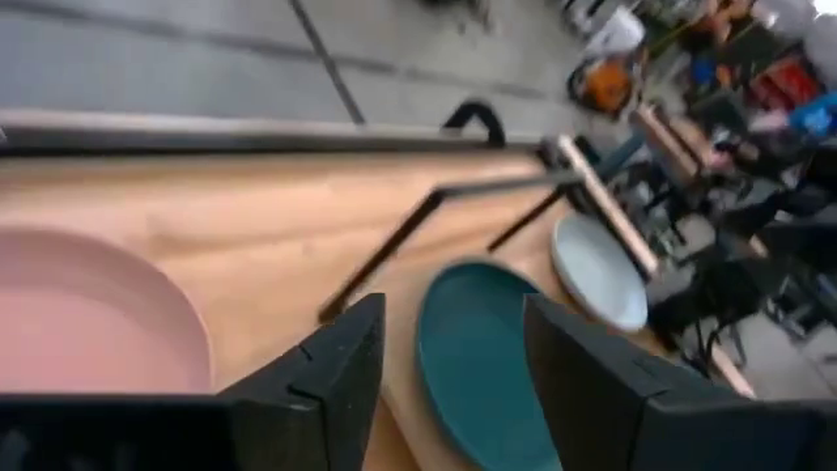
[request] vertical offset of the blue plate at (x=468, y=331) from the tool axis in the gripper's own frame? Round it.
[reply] down: 16 centimetres
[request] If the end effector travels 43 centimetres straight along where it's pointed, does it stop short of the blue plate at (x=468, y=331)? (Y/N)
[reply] N
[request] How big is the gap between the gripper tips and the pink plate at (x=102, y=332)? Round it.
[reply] 28 centimetres
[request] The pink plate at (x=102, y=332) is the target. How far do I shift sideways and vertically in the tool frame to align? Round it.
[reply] left: 22 centimetres / down: 10 centimetres
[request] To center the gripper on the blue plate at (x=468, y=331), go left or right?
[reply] right
